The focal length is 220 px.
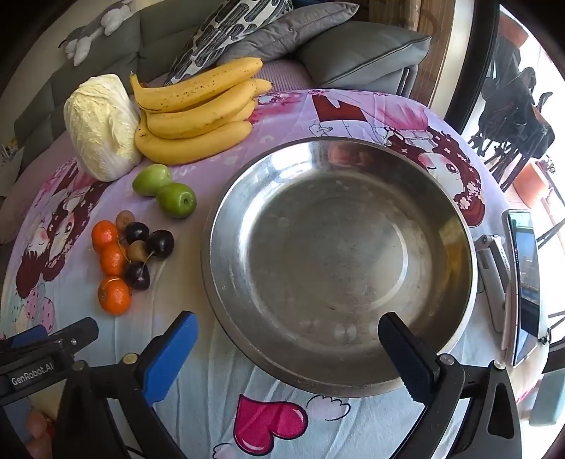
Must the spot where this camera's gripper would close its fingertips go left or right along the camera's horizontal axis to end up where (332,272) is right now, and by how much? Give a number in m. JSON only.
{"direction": "right", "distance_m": 0.037}

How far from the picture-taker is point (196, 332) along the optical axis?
9.8cm

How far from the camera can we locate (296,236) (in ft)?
0.632

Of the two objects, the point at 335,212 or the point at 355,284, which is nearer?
the point at 355,284

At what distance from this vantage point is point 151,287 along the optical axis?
172 mm

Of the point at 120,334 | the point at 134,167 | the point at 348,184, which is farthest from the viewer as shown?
the point at 134,167

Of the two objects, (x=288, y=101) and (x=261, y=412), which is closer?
(x=261, y=412)

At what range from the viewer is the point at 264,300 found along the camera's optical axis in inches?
6.51

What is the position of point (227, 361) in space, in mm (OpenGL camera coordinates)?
(-43, -82, -140)

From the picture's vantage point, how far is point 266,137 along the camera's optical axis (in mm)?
264

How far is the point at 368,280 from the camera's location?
0.171m

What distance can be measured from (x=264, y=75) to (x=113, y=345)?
0.578 meters

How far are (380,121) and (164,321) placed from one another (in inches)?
15.42

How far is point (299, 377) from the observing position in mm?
112

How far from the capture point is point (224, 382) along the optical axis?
0.434ft

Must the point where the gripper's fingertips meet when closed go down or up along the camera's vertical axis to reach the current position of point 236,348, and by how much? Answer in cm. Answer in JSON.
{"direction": "down", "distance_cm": 3.7}

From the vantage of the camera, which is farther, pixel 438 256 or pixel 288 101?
pixel 288 101

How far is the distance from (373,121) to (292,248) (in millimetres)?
259

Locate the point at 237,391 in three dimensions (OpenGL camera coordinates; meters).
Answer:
(-0.035, -0.102, -0.129)

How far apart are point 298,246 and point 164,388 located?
15.0cm

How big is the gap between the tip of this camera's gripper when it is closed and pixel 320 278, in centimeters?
5.4

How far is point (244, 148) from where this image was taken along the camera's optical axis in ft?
0.831

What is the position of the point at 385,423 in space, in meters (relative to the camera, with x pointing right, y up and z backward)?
(0.073, -0.129, -0.109)

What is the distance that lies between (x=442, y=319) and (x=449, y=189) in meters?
0.169

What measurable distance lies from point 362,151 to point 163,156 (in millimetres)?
247

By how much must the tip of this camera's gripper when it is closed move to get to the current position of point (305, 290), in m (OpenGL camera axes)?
(0.014, 0.003, -0.041)

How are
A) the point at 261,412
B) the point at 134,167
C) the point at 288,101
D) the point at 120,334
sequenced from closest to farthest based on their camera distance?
1. the point at 261,412
2. the point at 120,334
3. the point at 134,167
4. the point at 288,101
